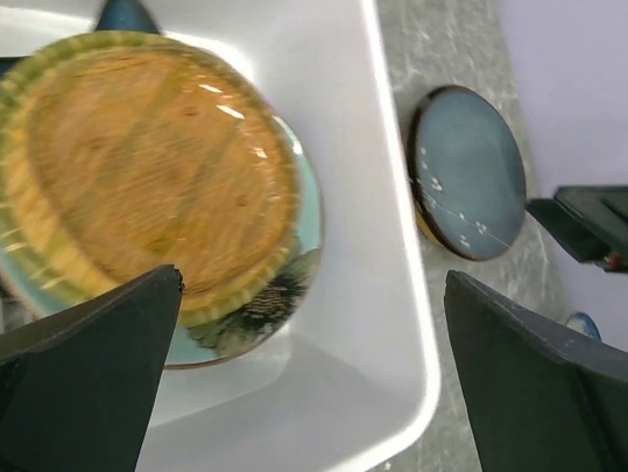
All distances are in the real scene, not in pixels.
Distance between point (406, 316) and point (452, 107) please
Roughly 0.345 metres in a straight line.
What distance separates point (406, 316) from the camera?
0.299 metres, roughly.
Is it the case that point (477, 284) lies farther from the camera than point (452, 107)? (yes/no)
No.
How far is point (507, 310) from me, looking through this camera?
Close to 0.105 metres.
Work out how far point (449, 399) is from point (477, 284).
~0.462 metres
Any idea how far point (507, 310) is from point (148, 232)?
My estimate is 0.210 metres.
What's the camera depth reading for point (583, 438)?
It's roughly 0.066 metres from the lens.
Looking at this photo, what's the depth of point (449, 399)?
Depth: 0.535 metres.
